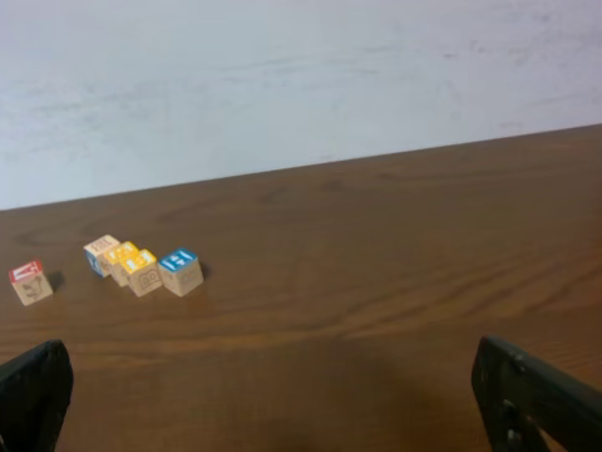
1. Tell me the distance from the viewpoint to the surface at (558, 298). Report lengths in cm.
34.5 centimetres or so.
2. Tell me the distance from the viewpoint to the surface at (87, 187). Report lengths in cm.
59.3 centimetres or so.
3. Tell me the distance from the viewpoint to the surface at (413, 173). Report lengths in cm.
56.5 centimetres or so.
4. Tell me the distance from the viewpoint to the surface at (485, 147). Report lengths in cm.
62.2 centimetres or so.
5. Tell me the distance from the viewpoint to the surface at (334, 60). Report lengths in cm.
55.1 centimetres or so.
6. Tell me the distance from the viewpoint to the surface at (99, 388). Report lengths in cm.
29.6 centimetres or so.
